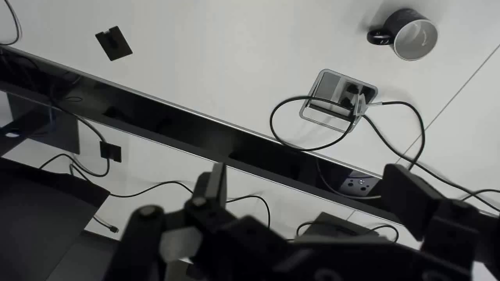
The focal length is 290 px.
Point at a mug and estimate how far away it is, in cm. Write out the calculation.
Location: (408, 34)
Opposite edges: (384, 22), (433, 47)
Apparent span = sqrt((433 - 384)**2 + (47 - 22)**2) = 55 px
True span ~ 11.9 cm
Distance from the camera = focal length * true span / apparent span = 290 * 11.9 / 55 = 62.7 cm
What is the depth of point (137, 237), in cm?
9.2
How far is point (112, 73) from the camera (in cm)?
82.8
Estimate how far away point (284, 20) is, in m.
0.68
